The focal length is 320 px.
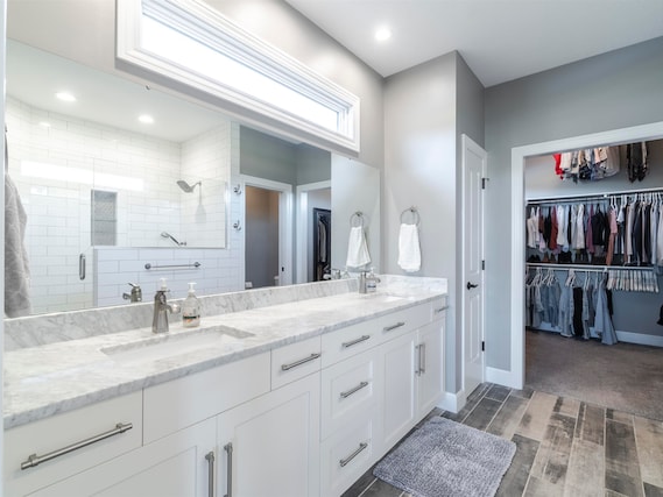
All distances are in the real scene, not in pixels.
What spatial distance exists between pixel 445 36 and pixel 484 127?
1009mm

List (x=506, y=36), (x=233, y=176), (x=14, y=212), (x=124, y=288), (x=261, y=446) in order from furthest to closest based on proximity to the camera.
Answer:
(x=506, y=36) → (x=233, y=176) → (x=124, y=288) → (x=261, y=446) → (x=14, y=212)

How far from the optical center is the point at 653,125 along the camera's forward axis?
223cm

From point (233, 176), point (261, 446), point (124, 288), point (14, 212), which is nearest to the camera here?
point (14, 212)

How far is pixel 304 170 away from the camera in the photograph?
7.07 feet

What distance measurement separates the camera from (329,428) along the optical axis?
1431mm

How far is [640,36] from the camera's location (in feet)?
7.31

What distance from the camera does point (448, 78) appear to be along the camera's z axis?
8.02 ft

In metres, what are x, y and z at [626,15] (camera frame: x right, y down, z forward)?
(1.88, -1.49, 2.03)

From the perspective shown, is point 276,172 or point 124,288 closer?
point 124,288

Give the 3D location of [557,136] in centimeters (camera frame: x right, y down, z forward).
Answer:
(187, -92, 263)

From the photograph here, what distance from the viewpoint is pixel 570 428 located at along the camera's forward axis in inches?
85.3

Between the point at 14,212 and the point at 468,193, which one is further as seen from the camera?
the point at 468,193

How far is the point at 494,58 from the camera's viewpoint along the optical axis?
2.53m

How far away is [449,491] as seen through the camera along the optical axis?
63.3 inches

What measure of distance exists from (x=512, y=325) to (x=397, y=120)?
204 cm

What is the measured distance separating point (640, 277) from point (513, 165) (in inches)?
101

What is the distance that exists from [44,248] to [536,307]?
5.20m

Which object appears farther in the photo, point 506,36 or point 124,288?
point 506,36

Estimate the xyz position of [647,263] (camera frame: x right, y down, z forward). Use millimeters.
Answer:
(3813, 183, 3826)

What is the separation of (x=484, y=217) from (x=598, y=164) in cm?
207

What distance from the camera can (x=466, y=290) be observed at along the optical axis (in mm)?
2587

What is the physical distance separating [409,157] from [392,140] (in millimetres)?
246
